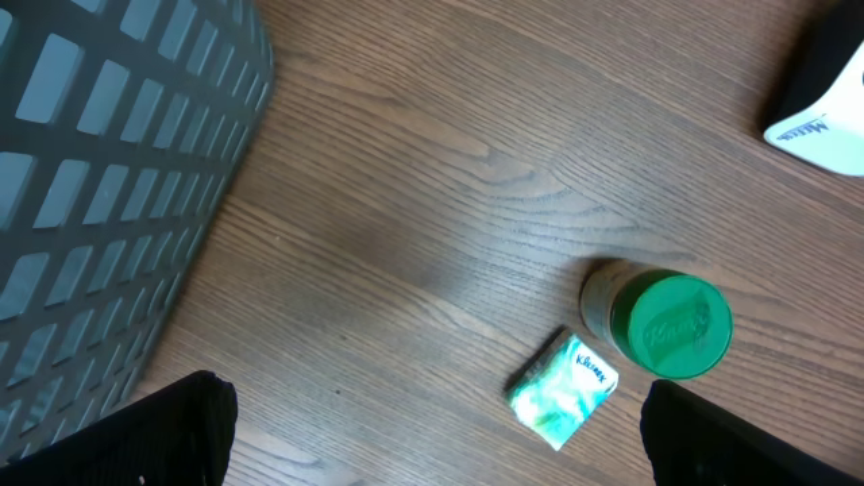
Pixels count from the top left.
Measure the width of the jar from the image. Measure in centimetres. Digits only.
6.1
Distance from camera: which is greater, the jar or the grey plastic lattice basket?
jar
